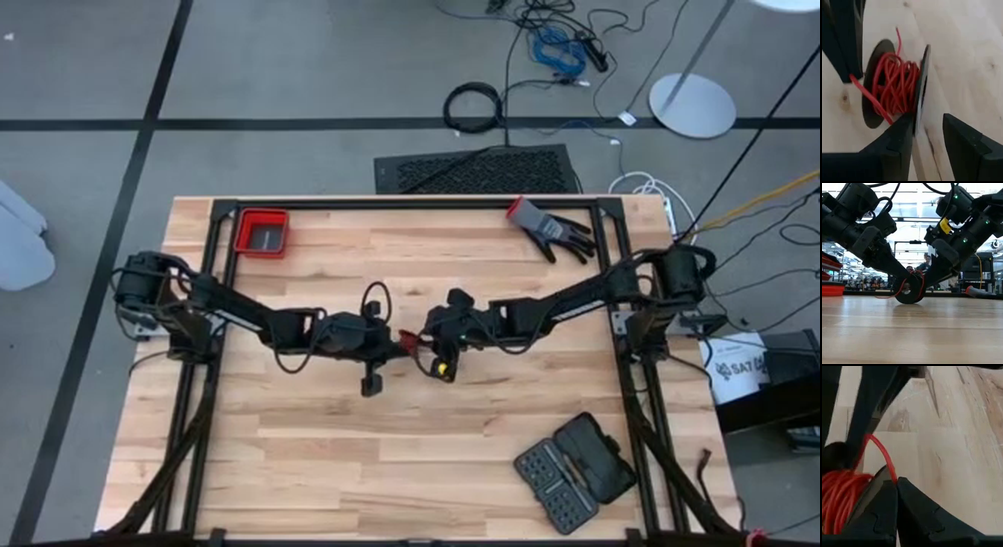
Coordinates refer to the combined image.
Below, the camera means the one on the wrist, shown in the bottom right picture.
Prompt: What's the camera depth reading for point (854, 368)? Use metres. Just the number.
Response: 0.264

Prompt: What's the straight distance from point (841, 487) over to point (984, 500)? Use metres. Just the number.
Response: 0.114

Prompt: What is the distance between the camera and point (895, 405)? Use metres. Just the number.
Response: 0.233

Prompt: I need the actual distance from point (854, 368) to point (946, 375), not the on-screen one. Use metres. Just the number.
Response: 0.110

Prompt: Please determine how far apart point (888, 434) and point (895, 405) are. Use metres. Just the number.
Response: 0.041

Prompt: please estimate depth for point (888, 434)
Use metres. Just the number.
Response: 0.209

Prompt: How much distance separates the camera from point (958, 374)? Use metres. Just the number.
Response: 0.280

